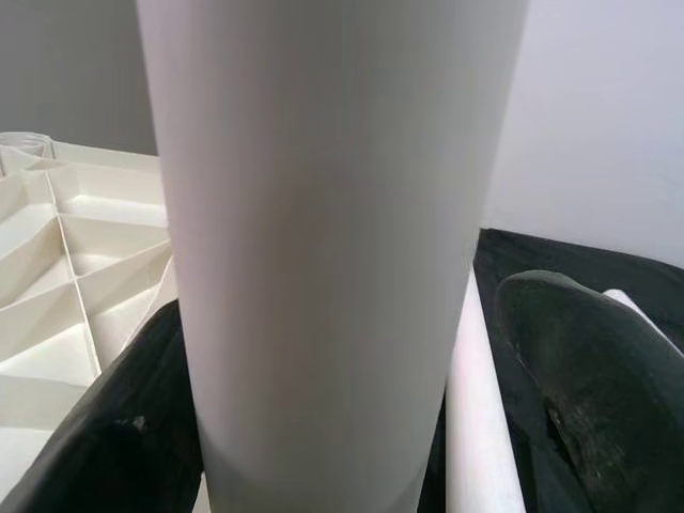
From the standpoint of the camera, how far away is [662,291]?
451 mm

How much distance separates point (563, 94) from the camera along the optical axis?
414mm

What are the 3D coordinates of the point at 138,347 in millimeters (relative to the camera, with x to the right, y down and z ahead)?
(-32, 15, 68)

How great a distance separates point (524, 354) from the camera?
86 millimetres

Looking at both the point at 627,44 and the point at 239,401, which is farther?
the point at 627,44

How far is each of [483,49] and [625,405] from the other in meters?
0.052

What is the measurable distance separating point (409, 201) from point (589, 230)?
474mm

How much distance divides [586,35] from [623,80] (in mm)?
55

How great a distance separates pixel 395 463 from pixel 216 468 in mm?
28

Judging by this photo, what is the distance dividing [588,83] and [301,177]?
1.508ft

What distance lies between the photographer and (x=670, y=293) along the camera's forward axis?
44.9cm

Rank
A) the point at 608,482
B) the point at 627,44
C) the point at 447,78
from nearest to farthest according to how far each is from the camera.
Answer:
the point at 447,78 < the point at 608,482 < the point at 627,44

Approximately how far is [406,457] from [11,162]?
48.4 cm

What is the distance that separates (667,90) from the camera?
397 mm

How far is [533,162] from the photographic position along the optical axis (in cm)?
43.8

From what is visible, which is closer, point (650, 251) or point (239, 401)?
point (239, 401)

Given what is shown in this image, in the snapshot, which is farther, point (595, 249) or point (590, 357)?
point (595, 249)

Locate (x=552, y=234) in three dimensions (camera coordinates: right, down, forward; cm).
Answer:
(22.4, -1.8, 45.7)

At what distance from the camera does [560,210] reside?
44.8 centimetres

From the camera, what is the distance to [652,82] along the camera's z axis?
397 millimetres

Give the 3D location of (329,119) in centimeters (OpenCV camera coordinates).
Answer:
(-0.1, -1.3, 4.2)

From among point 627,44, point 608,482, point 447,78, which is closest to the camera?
point 447,78

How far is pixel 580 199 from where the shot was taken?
0.440 meters
